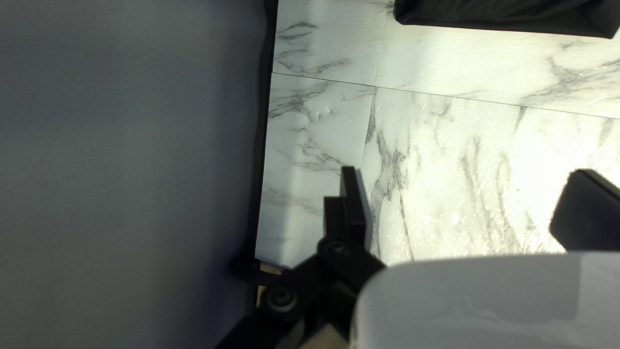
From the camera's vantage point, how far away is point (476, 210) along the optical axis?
452 mm

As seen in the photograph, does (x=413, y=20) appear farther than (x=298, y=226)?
No

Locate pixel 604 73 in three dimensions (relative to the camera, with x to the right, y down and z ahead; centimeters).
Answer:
(31.3, -11.7, 37.2)

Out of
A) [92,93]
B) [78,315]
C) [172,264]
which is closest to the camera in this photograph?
[92,93]

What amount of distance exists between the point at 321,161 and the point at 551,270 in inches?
17.74

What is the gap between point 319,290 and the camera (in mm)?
95

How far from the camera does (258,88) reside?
53.0cm

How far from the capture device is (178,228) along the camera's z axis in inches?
17.99

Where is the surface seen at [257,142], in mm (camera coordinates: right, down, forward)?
(-86, -65, 555)

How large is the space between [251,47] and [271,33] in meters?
0.038

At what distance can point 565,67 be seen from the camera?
0.384 metres

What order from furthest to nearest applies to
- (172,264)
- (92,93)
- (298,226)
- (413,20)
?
(298,226) → (172,264) → (413,20) → (92,93)

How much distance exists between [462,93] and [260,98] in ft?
0.936

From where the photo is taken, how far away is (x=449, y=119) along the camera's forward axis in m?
0.440

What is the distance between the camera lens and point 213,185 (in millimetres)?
499

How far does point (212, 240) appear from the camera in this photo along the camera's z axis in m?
0.533

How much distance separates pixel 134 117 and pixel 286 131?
0.226 metres

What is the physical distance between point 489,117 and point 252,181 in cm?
35.5

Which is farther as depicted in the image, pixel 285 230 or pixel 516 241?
pixel 285 230

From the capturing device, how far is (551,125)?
400 millimetres

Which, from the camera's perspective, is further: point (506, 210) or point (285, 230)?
point (285, 230)

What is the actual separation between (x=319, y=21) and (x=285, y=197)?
0.855 feet

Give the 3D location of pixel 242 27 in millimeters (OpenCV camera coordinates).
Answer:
(-93, -209, 470)
